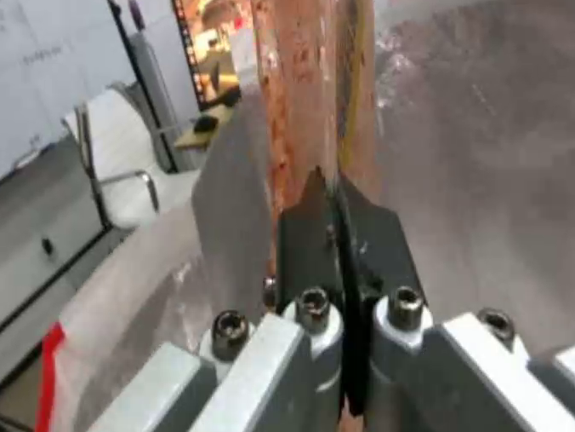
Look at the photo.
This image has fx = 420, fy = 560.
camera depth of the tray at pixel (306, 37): 0.15 meters
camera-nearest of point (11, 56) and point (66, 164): Point (11, 56)
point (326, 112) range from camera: 0.15 meters
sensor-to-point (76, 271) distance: 2.86 meters
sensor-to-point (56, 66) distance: 2.70 meters
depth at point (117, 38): 3.10 meters
